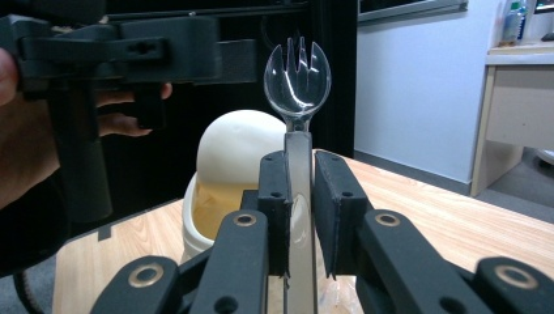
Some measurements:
Operator: Looking at this photo, would you say pixel (149, 182) is nearer to the camera than pixel (374, 191)?
Robot: no
Operator: In this picture, how far from the camera is pixel (430, 98) (centimetres)?
Robot: 147 centimeters
Operator: How far is pixel (362, 79) from me, looking through this camera (centimetres)?
Robot: 178 centimeters
Operator: depth of pixel (357, 158)
I need it in centimetres.
Robot: 193 centimeters
Operator: Find the distance between pixel (214, 72) and the camera. I need it in centimetres.
Robot: 12 centimeters
